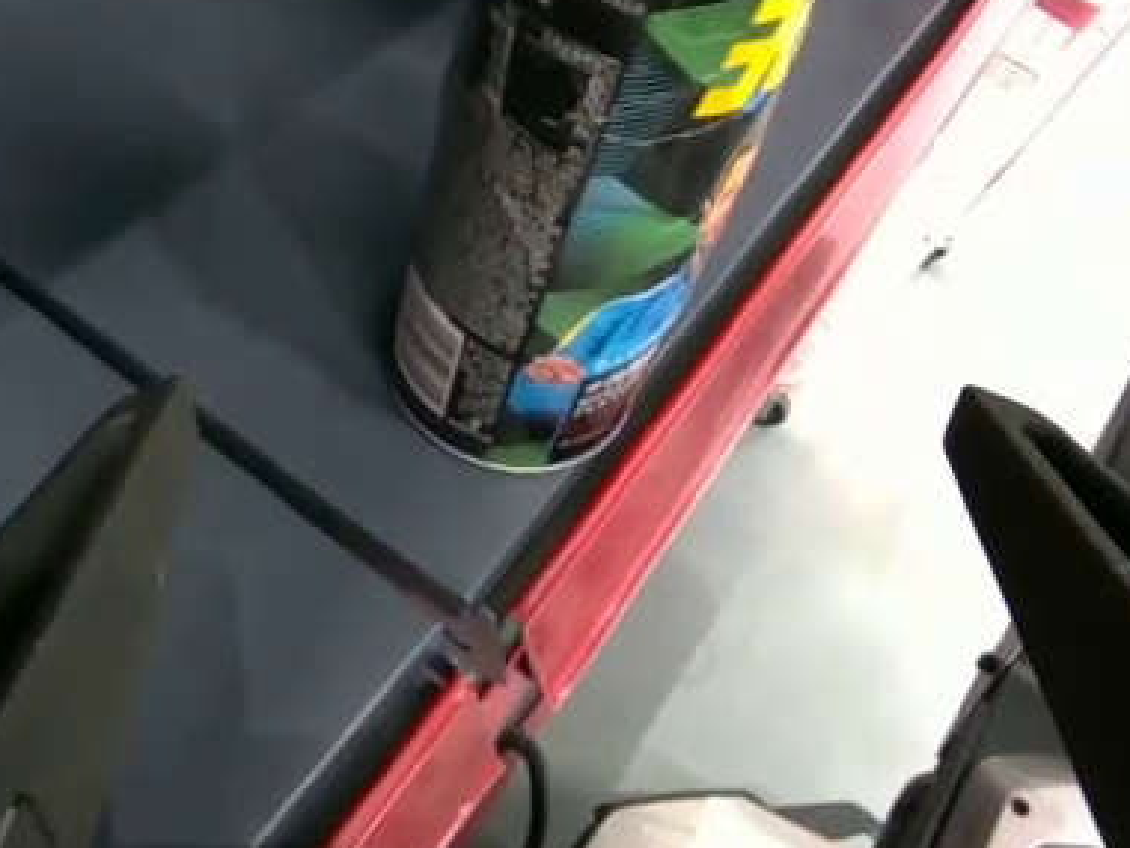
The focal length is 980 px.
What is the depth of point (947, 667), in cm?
129.6
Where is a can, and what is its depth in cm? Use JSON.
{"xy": [640, 1], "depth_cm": 14.1}
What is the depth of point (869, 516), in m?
1.420
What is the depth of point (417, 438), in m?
0.248
